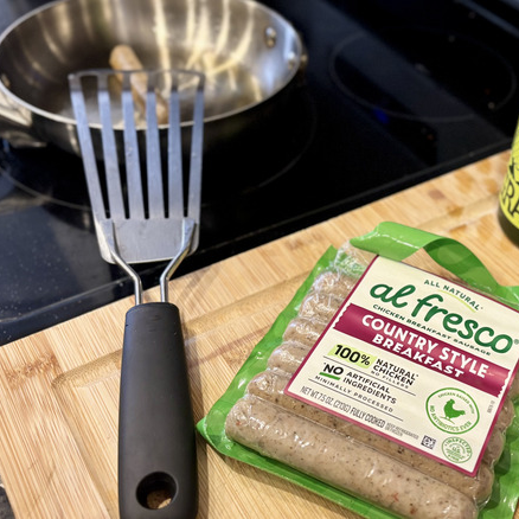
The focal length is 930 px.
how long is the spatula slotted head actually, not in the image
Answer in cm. 10.4
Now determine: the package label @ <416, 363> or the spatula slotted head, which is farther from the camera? spatula slotted head
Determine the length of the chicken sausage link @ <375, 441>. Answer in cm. 11.2
